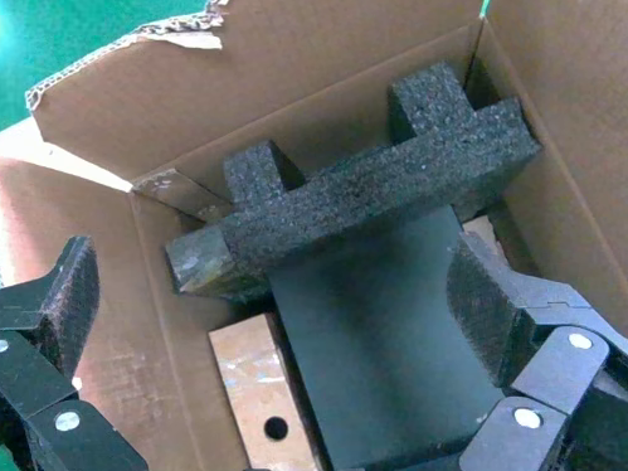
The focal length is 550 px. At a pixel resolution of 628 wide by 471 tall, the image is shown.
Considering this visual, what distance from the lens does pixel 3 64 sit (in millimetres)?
452

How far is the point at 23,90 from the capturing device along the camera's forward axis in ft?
1.474

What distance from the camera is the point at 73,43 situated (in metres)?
0.445

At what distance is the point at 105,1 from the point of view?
443 mm
